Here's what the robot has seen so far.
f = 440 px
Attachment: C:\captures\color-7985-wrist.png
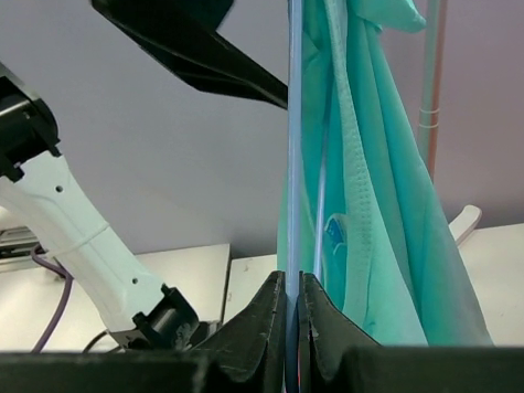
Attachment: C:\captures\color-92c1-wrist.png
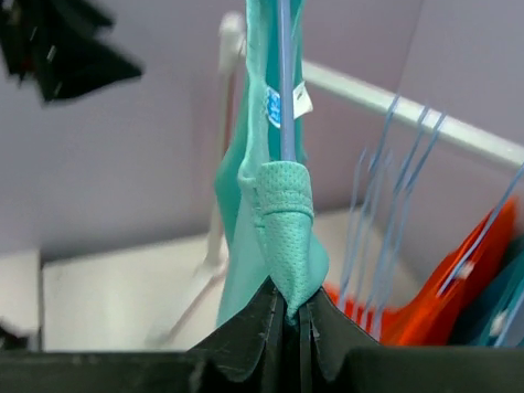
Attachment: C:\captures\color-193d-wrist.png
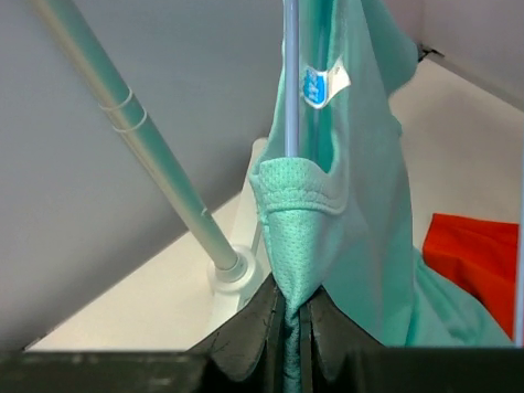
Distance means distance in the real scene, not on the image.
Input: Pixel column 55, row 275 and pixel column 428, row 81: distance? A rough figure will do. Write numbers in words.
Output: five hundred forty-eight millimetres
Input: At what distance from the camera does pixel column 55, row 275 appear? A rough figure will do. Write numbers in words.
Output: five hundred twenty millimetres
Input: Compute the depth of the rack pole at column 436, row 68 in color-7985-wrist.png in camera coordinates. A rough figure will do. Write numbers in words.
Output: four hundred seventy-three millimetres
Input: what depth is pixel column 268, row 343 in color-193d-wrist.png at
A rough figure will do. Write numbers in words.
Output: eighty-seven millimetres
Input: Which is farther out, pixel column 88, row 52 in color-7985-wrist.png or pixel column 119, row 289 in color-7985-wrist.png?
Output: pixel column 88, row 52 in color-7985-wrist.png
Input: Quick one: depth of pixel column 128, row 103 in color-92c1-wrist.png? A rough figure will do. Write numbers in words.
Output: seven hundred thirty-three millimetres
